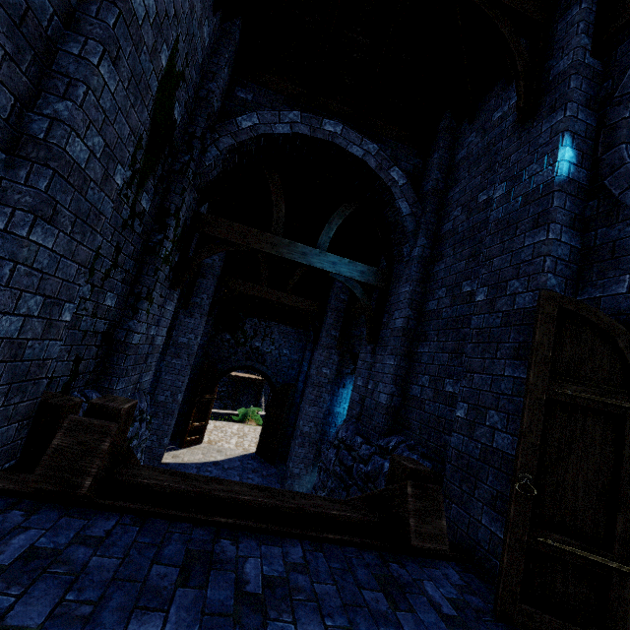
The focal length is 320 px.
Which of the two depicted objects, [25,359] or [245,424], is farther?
[245,424]

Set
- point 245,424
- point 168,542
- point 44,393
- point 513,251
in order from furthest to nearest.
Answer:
point 245,424 → point 513,251 → point 44,393 → point 168,542

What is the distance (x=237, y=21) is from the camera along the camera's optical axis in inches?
233

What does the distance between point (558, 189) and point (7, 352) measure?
5339 millimetres

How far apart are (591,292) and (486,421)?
5.44 ft

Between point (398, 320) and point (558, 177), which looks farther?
point (398, 320)

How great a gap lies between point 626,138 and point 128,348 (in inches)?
264

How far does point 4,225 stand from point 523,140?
5.52 meters

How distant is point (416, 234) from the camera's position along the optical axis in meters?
6.46

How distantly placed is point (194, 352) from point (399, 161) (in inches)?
357

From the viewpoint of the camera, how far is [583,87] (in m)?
3.60

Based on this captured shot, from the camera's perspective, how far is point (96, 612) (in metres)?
1.67

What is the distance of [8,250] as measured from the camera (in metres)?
2.24

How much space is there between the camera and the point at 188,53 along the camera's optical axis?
15.7 ft

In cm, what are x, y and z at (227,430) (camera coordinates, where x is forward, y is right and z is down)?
(1703, -471, 625)

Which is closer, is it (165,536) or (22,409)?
(165,536)

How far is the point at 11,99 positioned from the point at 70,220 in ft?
2.84

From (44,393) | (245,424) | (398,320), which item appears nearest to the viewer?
(44,393)

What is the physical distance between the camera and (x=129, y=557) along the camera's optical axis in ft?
6.91

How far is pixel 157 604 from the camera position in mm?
1806

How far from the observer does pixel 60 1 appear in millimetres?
2365

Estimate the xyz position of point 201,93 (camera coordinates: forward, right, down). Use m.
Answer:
(5.64, -2.03, -3.97)

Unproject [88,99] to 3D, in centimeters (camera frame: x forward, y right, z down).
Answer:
(252, -182, -172)
